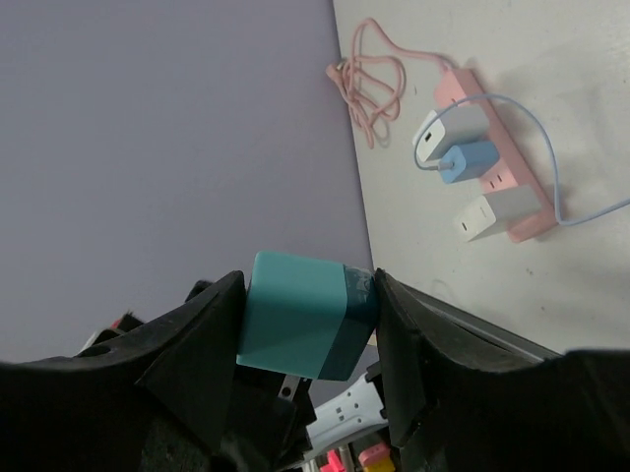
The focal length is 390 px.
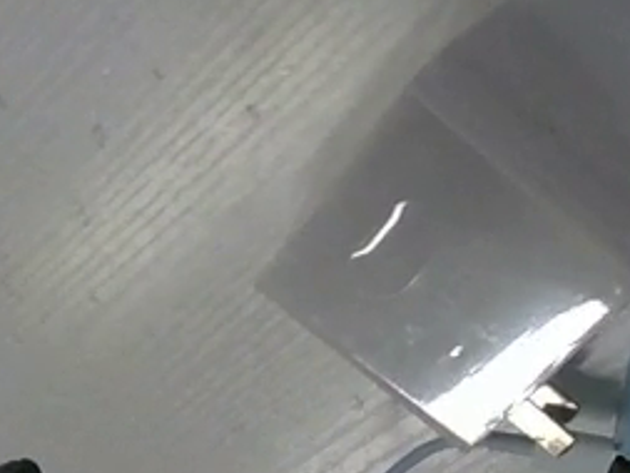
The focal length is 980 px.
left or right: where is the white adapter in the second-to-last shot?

right

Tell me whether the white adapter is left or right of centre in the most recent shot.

right

